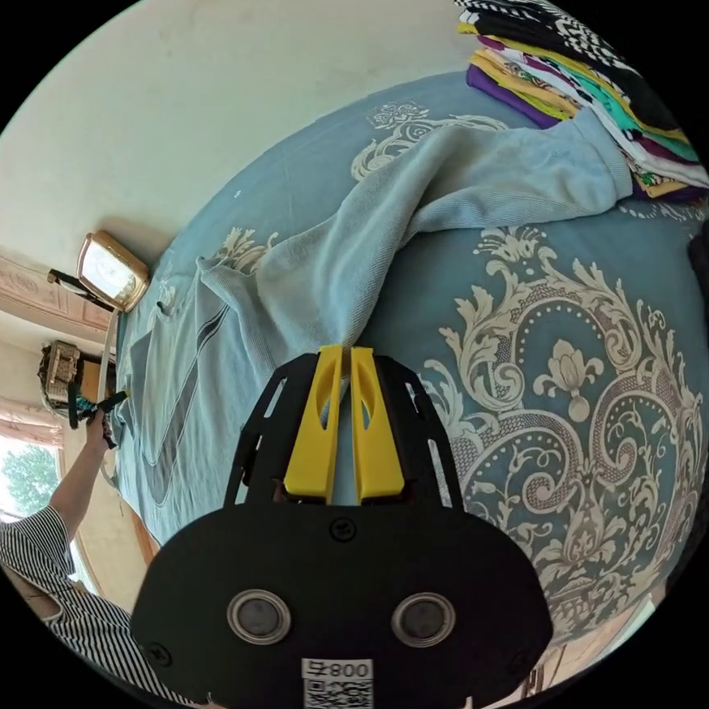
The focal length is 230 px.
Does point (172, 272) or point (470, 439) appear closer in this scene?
point (470, 439)

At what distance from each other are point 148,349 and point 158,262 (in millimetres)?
454

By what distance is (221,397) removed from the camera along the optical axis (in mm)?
297

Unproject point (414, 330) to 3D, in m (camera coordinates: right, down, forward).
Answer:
(0.055, -0.022, 0.203)

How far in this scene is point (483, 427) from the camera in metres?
0.160

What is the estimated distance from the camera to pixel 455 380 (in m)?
0.178

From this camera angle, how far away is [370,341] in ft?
0.723

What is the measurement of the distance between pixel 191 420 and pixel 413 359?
0.385 metres

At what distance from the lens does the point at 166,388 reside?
1.330ft

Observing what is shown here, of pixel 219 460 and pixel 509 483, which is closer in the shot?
pixel 509 483

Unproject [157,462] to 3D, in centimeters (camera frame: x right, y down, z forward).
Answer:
(-46.8, 26.3, 37.8)

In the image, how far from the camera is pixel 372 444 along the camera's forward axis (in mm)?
72

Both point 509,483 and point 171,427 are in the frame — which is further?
point 171,427

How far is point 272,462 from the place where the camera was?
6.3cm

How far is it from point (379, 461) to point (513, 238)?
23.4 centimetres

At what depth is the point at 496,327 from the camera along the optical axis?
170 millimetres

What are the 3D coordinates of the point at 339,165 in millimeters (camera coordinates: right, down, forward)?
(-21, -323, 307)

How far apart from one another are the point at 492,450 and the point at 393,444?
13.5 cm

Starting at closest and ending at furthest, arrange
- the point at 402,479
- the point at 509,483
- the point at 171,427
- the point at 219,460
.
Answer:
the point at 402,479 < the point at 509,483 < the point at 219,460 < the point at 171,427

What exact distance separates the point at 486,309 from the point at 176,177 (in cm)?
88.6

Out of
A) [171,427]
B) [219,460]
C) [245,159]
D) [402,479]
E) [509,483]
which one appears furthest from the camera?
[245,159]

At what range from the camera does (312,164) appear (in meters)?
0.341

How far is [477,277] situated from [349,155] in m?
0.322
